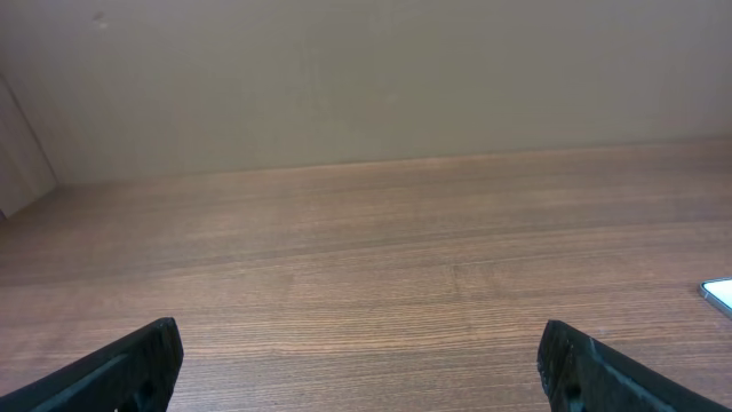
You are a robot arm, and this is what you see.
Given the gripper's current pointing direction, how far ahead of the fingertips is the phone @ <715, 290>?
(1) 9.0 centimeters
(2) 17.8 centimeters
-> 2
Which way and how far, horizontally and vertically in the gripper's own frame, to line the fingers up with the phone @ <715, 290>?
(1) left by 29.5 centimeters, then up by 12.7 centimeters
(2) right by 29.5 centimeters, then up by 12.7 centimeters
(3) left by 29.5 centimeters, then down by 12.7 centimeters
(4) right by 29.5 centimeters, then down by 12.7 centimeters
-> 4
